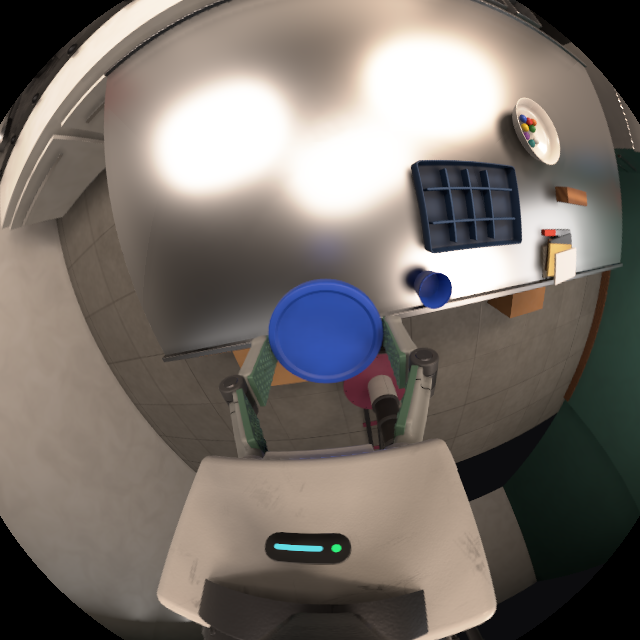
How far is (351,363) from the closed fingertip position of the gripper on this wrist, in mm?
24

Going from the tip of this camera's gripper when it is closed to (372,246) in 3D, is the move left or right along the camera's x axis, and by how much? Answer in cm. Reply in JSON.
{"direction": "right", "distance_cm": 9.6}

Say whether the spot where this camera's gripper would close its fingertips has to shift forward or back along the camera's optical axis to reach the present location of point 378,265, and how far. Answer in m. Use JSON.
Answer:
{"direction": "forward", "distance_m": 0.270}

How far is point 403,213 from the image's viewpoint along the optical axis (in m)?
0.381

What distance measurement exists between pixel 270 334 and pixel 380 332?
0.076 metres

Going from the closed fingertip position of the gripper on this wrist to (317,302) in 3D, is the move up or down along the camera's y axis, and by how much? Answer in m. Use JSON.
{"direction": "up", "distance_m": 0.030}

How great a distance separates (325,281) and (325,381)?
78 millimetres

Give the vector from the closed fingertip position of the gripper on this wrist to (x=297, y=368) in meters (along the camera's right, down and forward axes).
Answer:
(-0.022, 0.018, 0.010)

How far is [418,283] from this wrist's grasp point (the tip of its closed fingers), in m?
0.325

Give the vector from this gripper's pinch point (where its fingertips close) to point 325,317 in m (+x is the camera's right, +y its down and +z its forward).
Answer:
(-0.001, -0.020, -0.008)

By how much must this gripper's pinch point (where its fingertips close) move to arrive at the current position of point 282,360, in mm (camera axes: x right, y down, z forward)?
(-33, 11, 6)

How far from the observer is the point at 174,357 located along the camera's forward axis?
1.697 feet

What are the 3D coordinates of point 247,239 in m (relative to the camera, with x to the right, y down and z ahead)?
(-0.143, -0.158, 0.410)

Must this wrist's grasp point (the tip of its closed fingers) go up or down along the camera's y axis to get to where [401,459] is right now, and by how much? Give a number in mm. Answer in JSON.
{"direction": "down", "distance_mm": 18}

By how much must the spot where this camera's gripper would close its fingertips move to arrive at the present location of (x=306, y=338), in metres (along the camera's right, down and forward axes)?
(-0.014, -0.006, -0.001)

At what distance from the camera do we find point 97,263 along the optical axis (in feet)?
4.223

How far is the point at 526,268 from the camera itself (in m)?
0.404

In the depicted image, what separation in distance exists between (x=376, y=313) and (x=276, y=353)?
7.6cm

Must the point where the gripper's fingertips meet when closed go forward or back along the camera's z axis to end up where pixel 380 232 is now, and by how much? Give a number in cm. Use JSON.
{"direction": "forward", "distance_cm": 24.2}

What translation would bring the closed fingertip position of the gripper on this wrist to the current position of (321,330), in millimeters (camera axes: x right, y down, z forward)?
(-4, -11, -4)
